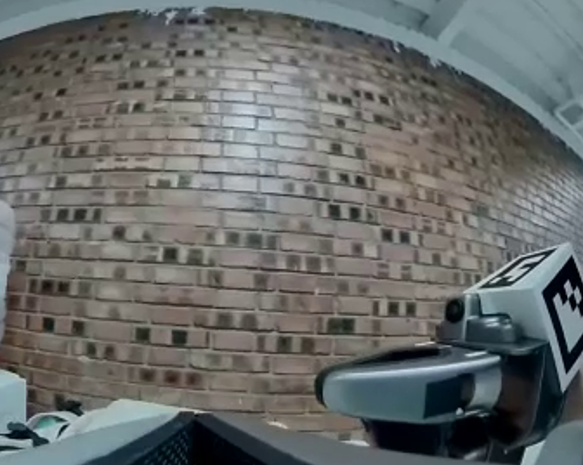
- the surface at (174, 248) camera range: 70.4 centimeters
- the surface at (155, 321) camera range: 62.7 centimeters
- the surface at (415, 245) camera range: 97.5 centimeters
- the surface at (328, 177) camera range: 93.4 centimeters
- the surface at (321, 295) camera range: 80.8 centimeters
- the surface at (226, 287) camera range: 72.2 centimeters
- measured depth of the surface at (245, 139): 88.2 centimeters
